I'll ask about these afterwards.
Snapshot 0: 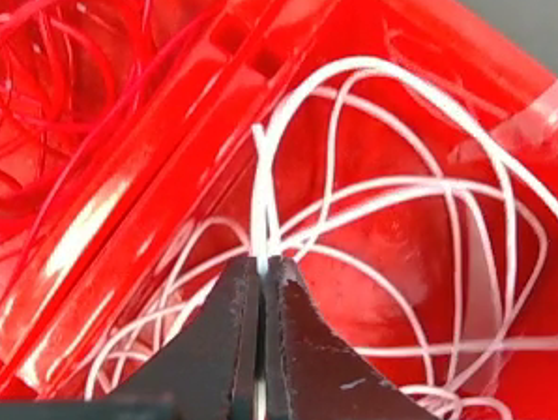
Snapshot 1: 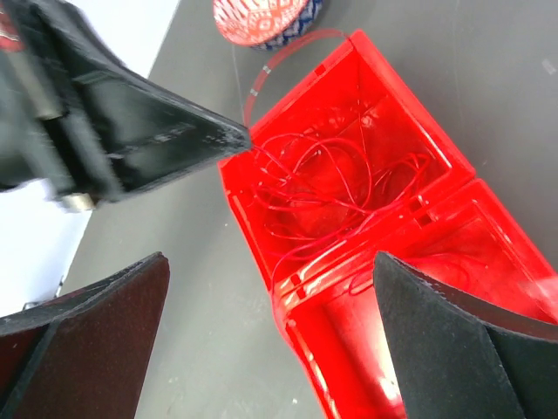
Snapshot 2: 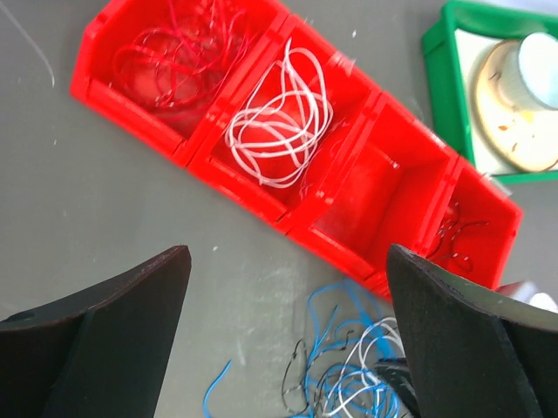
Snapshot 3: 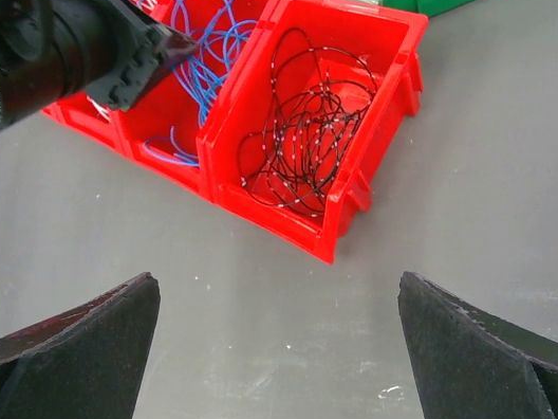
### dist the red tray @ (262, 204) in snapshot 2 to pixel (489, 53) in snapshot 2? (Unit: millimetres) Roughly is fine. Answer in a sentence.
That's roughly 420 mm.

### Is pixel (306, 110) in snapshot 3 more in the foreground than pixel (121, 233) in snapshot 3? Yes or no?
Yes

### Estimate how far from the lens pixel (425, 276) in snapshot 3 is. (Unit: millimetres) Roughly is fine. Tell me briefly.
Close to 311 mm.

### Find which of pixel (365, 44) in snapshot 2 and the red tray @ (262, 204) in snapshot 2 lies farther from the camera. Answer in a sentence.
It's pixel (365, 44) in snapshot 2.

